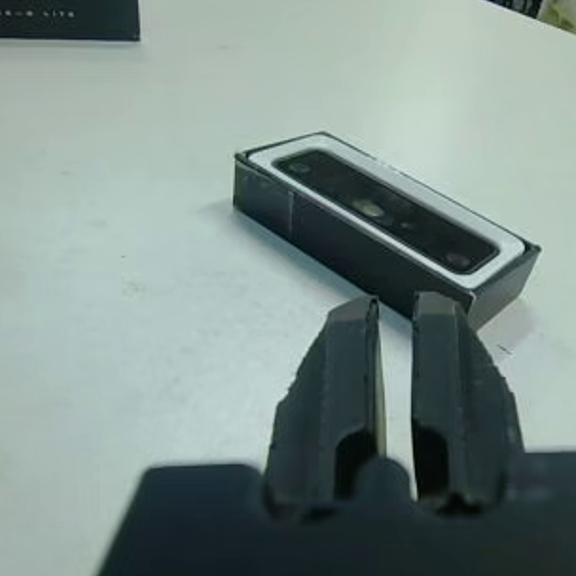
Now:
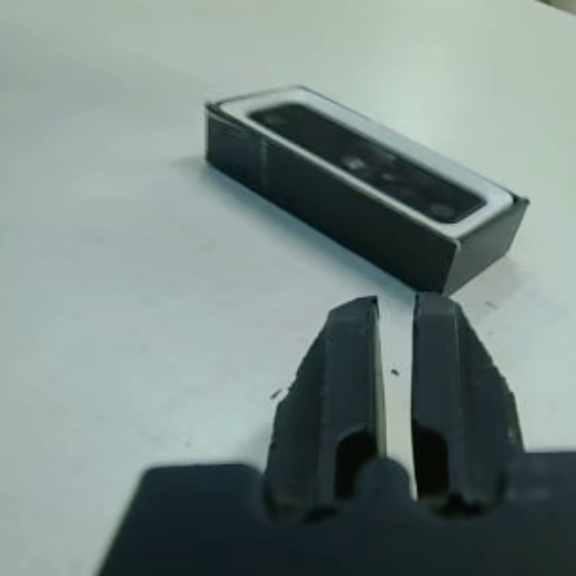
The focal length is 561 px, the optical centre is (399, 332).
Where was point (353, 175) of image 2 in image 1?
[373, 224]
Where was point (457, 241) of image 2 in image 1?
[473, 292]
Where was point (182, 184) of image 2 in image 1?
[210, 230]
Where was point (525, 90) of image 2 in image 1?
[535, 120]
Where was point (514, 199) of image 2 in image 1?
[526, 247]
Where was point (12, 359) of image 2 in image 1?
[63, 412]
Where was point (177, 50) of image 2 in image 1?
[200, 87]
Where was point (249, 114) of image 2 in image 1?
[275, 163]
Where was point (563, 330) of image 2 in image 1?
[573, 375]
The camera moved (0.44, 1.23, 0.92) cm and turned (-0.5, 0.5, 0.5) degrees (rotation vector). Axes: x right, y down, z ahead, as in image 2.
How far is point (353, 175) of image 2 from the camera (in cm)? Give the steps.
In image 1: (373, 224)
Lens distortion: small
Corrected for the turn = (373, 224) rotated by (0.5, -0.5, -0.5) degrees = (367, 219)
Parallax in y = 219 − 175 = 44 px
Pixels from centre = 219 − 332 = -113 px
Depth = (focal length × move down − pixels from centre × move ahead) ÷ parallax = (561 × 1.23 − (-113) × 0.92) ÷ 44 = (690.03 − (-103.96)) ÷ 44 = 793.99 ÷ 44 = 18.0 cm
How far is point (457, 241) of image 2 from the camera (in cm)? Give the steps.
In image 1: (473, 292)
Lens distortion: small
Corrected for the turn = (473, 292) rotated by (0.5, -0.5, -0.5) degrees = (468, 287)
Parallax in y = 287 − 241 = 46 px
Pixels from centre = 287 − 332 = -45 px
Depth = (focal length × move down − pixels from centre × move ahead) ÷ parallax = (561 × 1.23 − (-45) × 0.92) ÷ 46 = (690.03 − (-41.4)) ÷ 46 = 731.43 ÷ 46 = 15.9 cm
